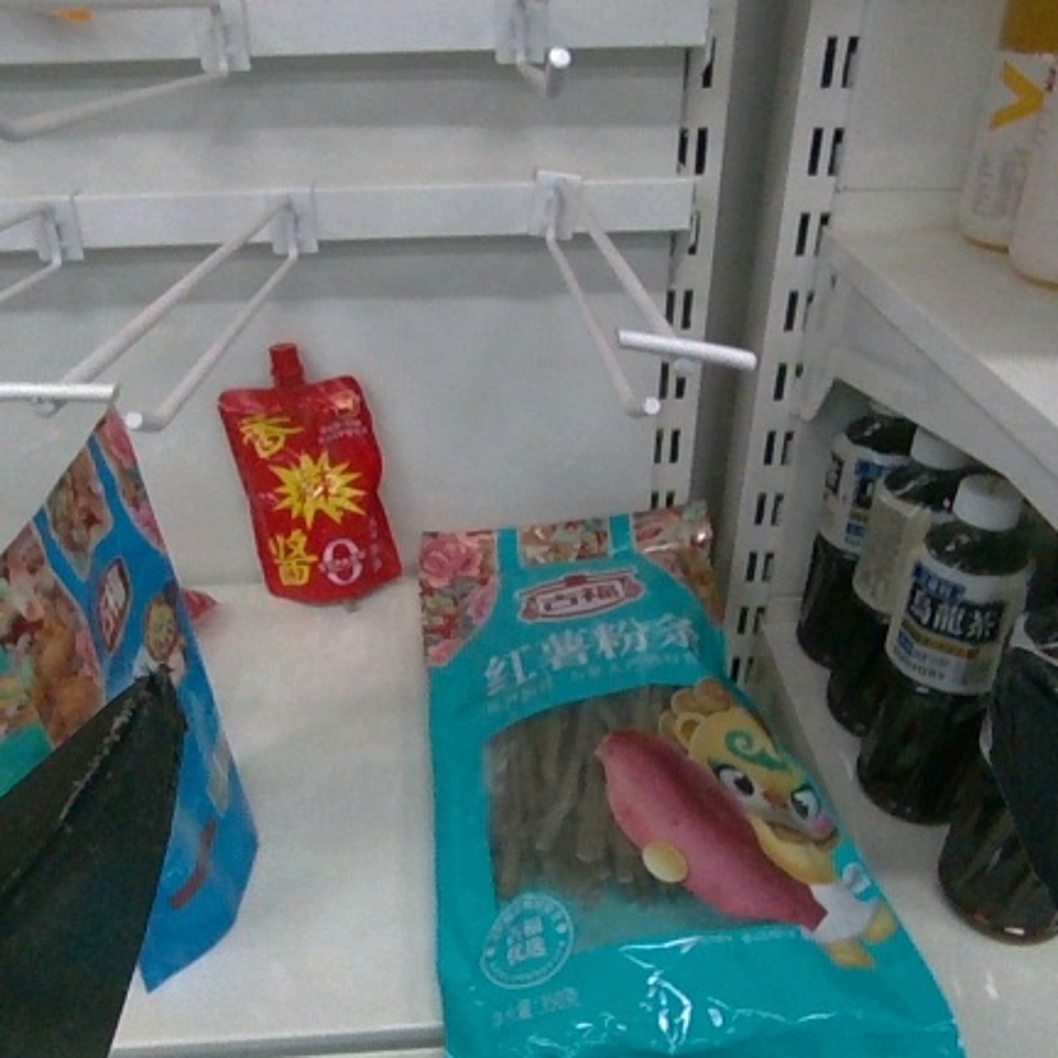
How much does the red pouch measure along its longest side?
17.7 cm.

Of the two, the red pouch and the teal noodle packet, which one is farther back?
The red pouch.

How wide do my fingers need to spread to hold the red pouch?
9.2 cm.

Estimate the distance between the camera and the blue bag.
44.2 cm.

